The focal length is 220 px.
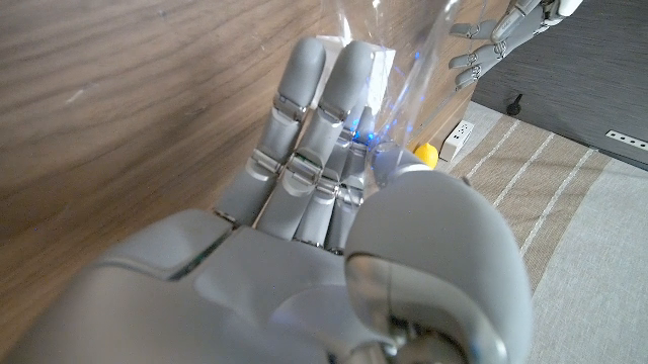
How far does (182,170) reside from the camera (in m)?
0.157

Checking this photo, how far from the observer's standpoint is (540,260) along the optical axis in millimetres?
549

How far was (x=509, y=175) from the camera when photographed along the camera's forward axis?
0.704m

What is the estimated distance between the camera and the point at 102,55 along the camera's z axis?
102 mm

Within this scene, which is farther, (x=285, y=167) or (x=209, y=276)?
(x=285, y=167)

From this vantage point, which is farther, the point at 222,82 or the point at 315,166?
the point at 222,82

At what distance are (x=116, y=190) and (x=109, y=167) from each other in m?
0.015

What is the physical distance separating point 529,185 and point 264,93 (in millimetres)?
838

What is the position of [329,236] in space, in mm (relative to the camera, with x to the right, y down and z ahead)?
(5, 22, 109)

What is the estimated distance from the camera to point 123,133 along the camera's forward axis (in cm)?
12.1

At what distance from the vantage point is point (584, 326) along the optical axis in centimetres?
46.3

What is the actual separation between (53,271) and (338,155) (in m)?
0.172

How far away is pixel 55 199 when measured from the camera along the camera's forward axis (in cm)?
11.3

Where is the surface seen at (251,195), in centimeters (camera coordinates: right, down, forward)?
(-2.8, 0.3, 9.2)

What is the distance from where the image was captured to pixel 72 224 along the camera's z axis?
12.4 cm

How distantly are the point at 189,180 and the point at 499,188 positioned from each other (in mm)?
824

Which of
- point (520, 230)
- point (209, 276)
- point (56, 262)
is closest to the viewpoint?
point (209, 276)

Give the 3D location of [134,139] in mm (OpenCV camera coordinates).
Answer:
(-104, -25, 126)

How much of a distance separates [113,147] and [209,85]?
0.061m

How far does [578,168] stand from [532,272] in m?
0.398

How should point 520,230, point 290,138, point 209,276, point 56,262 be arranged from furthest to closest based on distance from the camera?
1. point 520,230
2. point 56,262
3. point 290,138
4. point 209,276

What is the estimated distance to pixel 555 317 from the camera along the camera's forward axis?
1.567 feet

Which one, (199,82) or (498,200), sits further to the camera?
(498,200)
